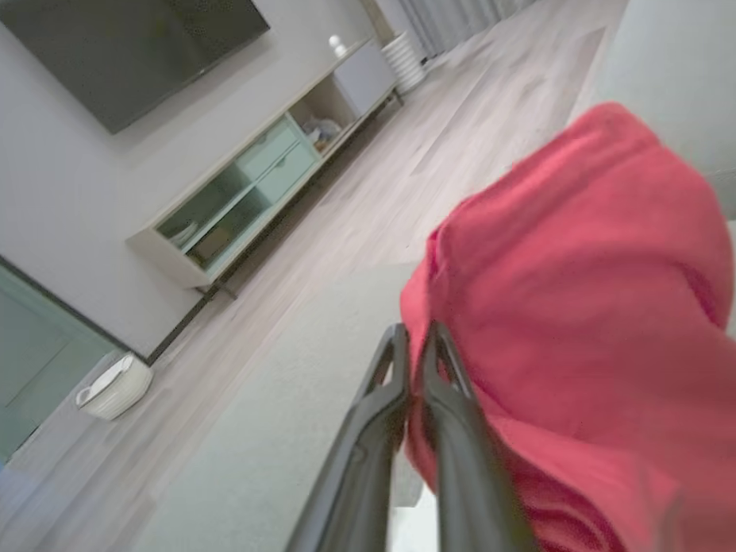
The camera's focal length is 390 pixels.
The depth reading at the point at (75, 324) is 2.2 m.
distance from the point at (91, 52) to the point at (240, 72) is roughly 0.8 m
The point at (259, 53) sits 2.6 m from the camera.
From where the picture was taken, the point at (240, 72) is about 2.5 m away.
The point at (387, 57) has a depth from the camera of 3.0 m.
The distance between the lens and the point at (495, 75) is 2.2 m.
